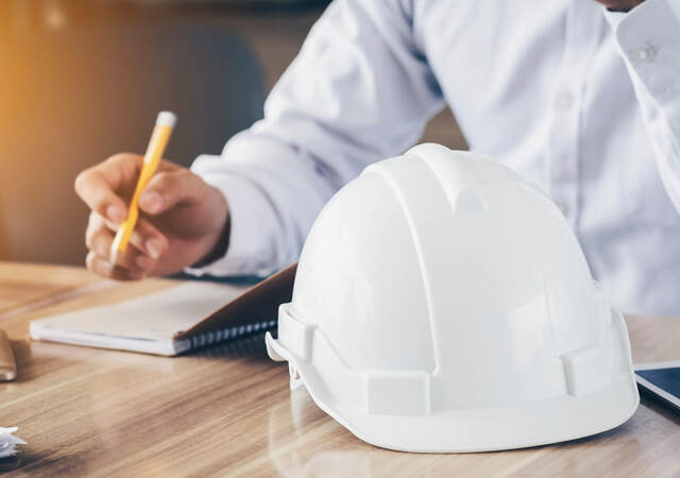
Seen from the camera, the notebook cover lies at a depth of 1.025 m.
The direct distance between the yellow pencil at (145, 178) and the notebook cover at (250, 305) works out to 0.232 m.
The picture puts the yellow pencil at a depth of 1.200 m.
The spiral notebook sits 1.121 m from the camera.
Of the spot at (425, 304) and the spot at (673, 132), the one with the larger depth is the spot at (673, 132).
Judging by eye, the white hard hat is 0.840 m from the camera.
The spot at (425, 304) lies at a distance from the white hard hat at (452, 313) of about 0.018 m.
